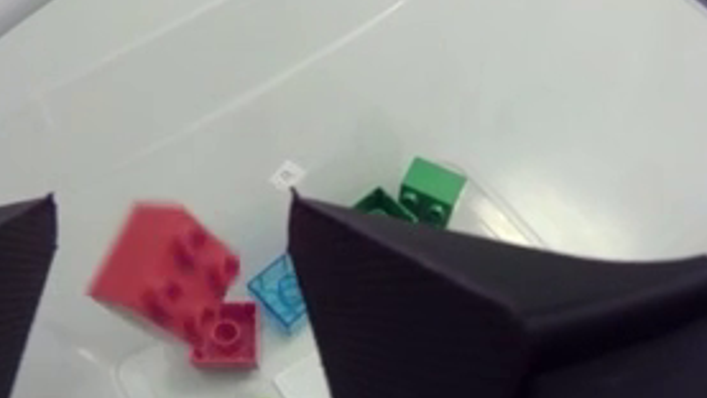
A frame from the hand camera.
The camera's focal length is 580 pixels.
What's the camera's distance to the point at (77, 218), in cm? 32.2
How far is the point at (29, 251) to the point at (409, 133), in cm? 29.6
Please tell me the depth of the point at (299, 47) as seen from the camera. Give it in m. 0.393
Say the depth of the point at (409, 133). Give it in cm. 36.2
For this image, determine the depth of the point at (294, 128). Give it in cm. 36.0
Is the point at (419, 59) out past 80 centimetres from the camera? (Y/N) N
